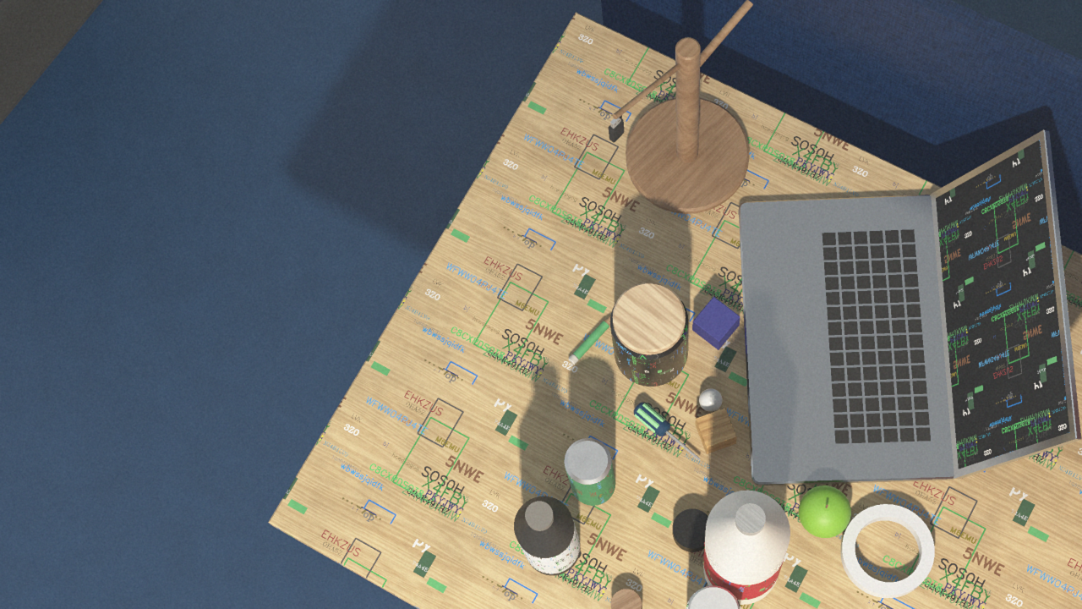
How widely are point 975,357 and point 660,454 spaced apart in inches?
15.14

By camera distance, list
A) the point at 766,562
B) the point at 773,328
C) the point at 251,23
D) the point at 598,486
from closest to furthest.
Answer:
the point at 766,562, the point at 598,486, the point at 773,328, the point at 251,23

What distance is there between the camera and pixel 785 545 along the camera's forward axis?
1.867 metres

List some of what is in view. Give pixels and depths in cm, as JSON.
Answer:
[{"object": "bottle", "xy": [745, 545], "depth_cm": 183.3}, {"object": "jar", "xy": [650, 334], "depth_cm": 203.7}]

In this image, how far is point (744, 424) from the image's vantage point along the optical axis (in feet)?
7.055

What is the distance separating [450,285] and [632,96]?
0.337 metres

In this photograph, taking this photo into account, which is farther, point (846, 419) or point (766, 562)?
point (846, 419)

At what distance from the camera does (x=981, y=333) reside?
2.080 meters

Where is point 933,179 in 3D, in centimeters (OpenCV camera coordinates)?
(52.5, -16.7, 240.8)

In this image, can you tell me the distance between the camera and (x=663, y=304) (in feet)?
6.714

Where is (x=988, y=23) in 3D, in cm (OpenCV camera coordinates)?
(49.5, -31.1, 199.1)

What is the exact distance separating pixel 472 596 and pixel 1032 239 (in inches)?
29.93

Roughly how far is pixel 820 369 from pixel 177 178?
5.155ft

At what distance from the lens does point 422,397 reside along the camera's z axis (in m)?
2.190

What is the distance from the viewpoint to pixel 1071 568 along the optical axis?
207.1cm

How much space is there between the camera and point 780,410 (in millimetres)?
2140

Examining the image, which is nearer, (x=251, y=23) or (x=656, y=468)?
(x=656, y=468)

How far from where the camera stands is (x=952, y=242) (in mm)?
2153
